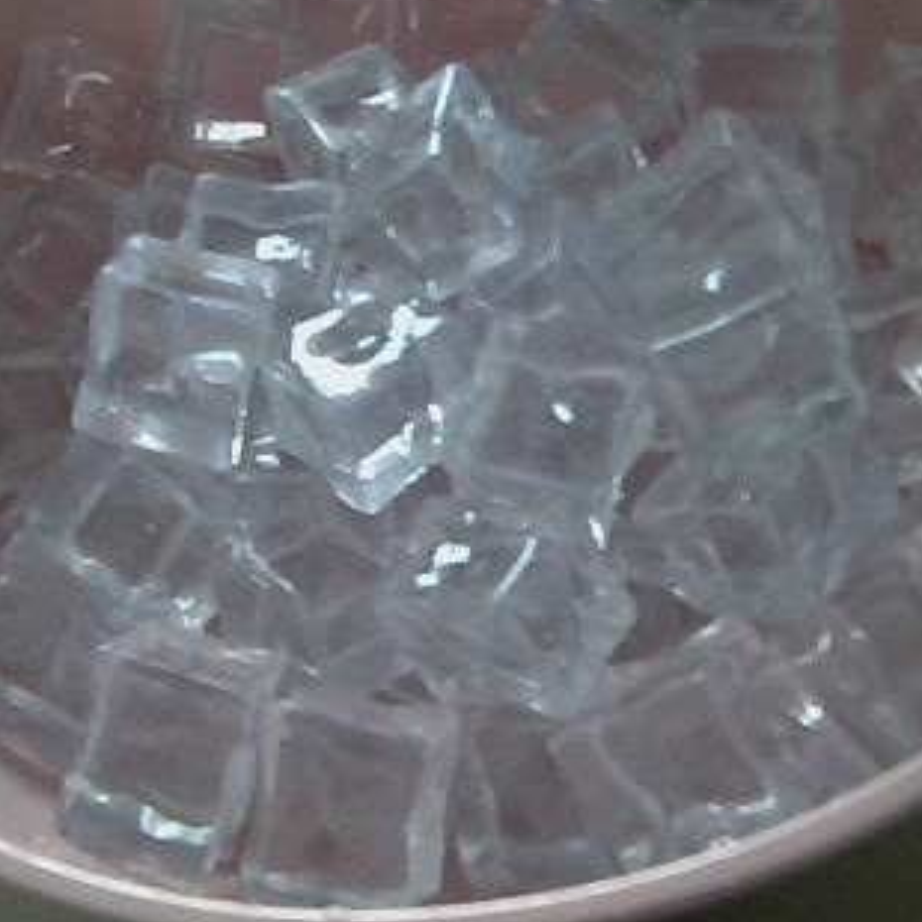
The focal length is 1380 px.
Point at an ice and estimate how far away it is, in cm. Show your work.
Location: (179, 313)
Endpoints: (147, 446), (196, 250)
Size in the image = √((196 - 147)² + (446 - 250)²) = 202 px
Physical size ≈ 2.9 cm
Distance from the camera = focal length × physical size / size in the image = 1380 × 2.9 / 202 = 19.8 cm
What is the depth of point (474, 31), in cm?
23.1
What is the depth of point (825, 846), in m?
0.13
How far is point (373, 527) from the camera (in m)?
0.19
